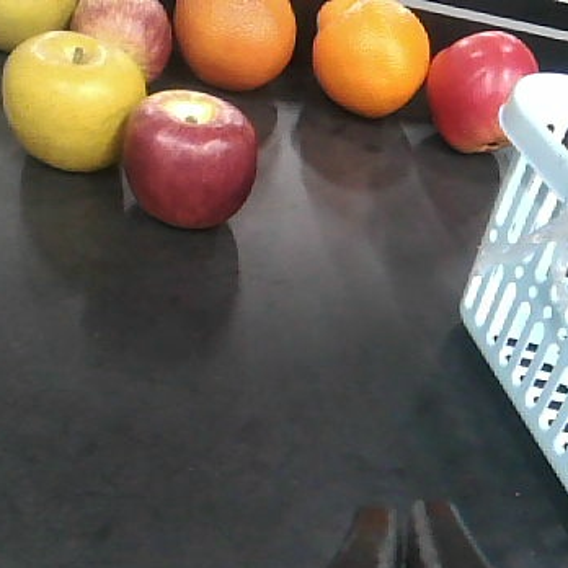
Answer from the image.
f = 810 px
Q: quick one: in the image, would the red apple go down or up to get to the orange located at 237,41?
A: up
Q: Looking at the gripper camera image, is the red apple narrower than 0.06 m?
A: No
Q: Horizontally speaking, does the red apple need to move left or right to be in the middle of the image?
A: right
